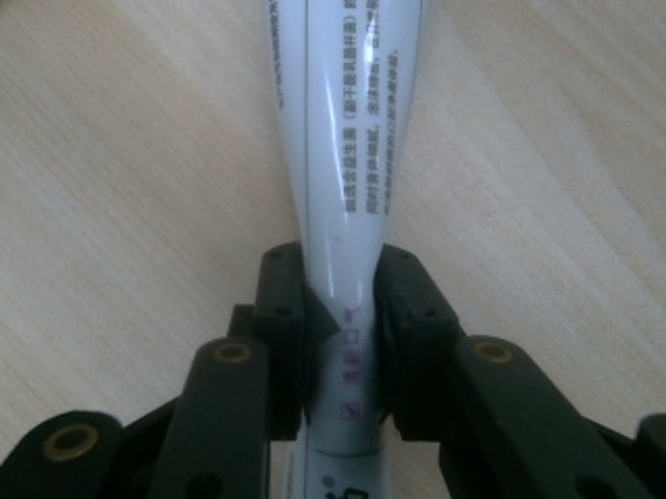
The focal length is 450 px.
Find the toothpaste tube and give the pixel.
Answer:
(348, 156)

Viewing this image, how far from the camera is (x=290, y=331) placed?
0.237 feet

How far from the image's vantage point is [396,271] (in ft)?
0.281

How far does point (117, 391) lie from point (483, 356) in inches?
3.99

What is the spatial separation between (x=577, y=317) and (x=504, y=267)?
0.023 meters

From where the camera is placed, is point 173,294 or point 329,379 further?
point 173,294

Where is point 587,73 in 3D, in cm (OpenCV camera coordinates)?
(6.3, -4.4, 11.8)

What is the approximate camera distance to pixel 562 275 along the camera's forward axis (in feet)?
0.401

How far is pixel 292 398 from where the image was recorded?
0.244 ft

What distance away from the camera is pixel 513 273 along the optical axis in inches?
4.79

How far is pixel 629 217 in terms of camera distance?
121mm

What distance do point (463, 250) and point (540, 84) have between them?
4.6cm

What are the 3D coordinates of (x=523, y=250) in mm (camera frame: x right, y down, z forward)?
(49, 0, 121)

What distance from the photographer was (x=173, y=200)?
4.66 inches

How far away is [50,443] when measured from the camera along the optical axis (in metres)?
0.052

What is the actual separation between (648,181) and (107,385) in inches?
6.03

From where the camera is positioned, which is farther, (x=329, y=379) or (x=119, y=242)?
(x=119, y=242)
